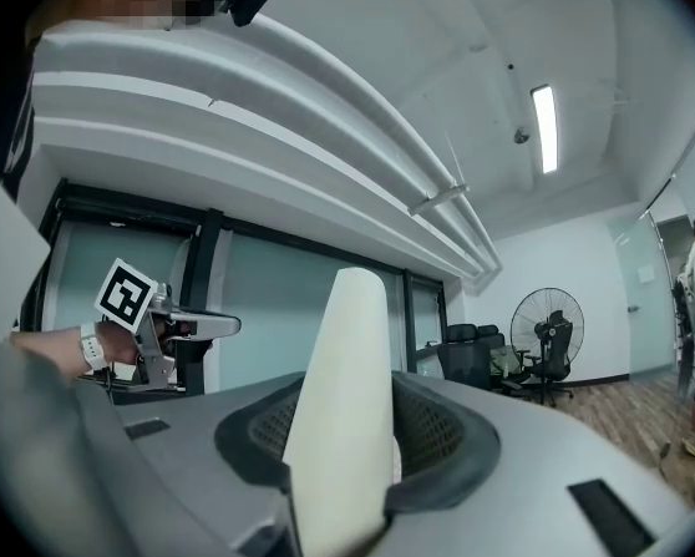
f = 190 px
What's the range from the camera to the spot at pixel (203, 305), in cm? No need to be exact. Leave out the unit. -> 73
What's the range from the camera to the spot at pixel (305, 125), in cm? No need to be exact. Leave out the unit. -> 63
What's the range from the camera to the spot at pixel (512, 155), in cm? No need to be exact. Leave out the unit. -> 175
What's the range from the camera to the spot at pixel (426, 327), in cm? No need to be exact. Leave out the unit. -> 200
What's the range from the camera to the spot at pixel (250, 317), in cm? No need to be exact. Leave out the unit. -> 94
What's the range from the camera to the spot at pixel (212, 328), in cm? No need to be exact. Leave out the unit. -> 23
